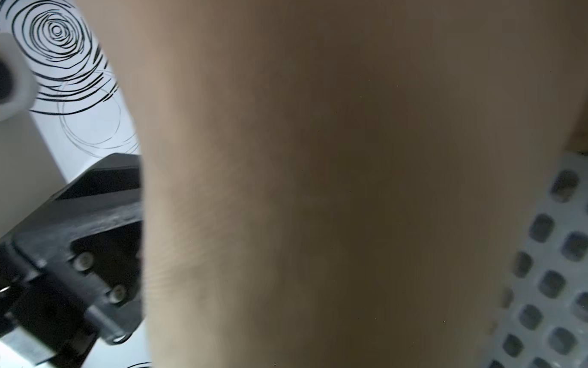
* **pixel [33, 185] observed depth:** 13.0 cm.
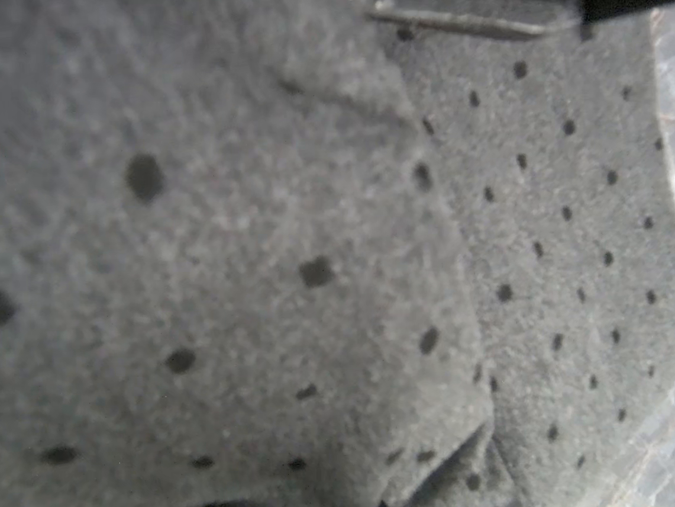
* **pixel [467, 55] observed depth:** 10.3 cm.
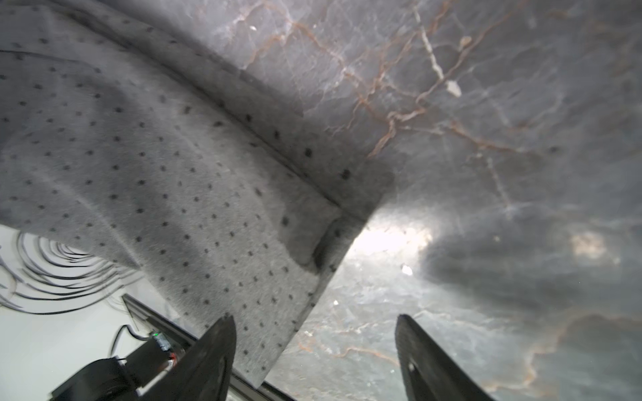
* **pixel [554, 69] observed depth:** 6.6 cm.
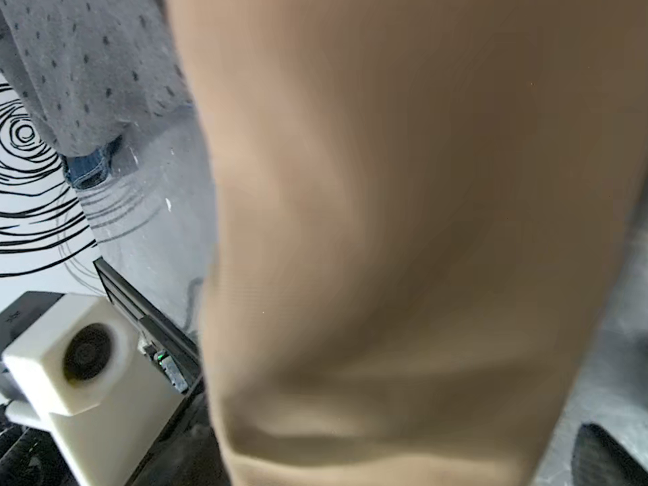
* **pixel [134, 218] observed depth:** 40.9 cm.
